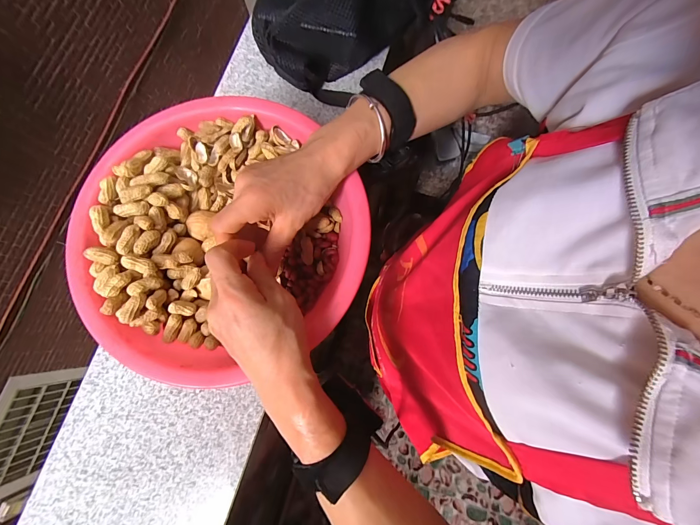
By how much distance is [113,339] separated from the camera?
0.270m

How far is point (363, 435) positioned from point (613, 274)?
195mm

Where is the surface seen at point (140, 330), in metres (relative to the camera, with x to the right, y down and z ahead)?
(-0.187, 0.061, 0.285)

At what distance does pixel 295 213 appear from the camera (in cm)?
26.3

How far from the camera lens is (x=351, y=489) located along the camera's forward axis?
0.214 m

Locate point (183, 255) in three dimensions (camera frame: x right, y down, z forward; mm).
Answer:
(-159, -7, 302)

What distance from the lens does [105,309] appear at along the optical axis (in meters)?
0.274

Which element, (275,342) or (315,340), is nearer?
(275,342)

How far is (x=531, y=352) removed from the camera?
169mm

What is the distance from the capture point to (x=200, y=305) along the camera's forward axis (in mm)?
317

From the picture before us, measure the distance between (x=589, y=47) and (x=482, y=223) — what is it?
0.141 meters

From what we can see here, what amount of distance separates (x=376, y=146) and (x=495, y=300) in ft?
0.552

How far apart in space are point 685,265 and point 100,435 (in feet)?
1.580

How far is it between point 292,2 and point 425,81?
199 millimetres

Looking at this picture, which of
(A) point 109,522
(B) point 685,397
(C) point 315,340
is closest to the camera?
(B) point 685,397

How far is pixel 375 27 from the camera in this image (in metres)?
0.394

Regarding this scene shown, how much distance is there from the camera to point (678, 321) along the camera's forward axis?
133 millimetres

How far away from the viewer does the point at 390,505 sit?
22.1cm

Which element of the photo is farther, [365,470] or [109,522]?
[109,522]

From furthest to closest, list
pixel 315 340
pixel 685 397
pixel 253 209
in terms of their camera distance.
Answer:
1. pixel 315 340
2. pixel 253 209
3. pixel 685 397

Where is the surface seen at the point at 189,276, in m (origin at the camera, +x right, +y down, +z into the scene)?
(-0.152, 0.013, 0.301)

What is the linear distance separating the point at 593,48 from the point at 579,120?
0.060m

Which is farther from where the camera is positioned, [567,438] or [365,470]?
[365,470]
